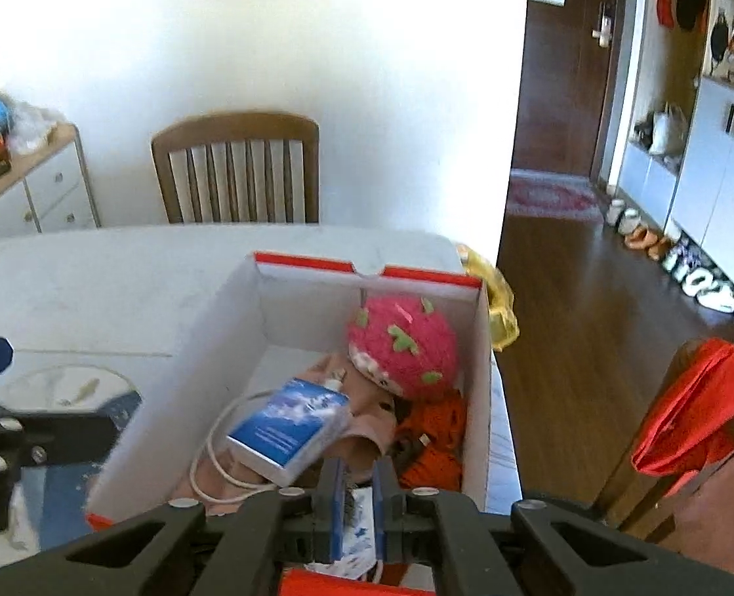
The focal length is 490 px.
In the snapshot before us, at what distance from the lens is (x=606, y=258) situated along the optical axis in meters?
1.990

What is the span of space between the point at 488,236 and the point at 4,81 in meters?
1.570

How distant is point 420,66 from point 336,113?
0.245 meters

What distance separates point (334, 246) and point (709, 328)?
67.63 inches

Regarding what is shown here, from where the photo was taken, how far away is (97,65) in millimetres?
1105

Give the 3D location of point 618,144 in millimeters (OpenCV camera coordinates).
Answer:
(1428, -909, 2427)

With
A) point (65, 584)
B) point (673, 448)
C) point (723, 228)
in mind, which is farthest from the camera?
point (723, 228)

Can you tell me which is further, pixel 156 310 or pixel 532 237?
pixel 532 237

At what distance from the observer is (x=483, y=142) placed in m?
1.189

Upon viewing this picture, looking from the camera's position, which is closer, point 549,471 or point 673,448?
point 673,448

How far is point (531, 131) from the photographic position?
2524mm

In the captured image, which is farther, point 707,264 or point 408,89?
point 707,264

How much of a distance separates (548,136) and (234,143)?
1.986 meters

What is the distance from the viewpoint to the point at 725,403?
1.187 feet

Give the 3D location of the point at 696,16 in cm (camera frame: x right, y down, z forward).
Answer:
(168.0, -150.8, 176.0)

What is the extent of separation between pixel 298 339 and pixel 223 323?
88mm

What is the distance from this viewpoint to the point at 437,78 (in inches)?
43.56

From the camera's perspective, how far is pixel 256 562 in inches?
2.46

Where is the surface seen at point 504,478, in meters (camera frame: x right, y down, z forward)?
(0.100, 0.128, 0.322)

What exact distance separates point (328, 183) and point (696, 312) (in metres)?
1.547

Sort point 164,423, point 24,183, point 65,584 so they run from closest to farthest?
point 65,584 → point 164,423 → point 24,183

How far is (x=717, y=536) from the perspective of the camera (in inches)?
12.65

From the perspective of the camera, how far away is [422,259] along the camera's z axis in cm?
56.6
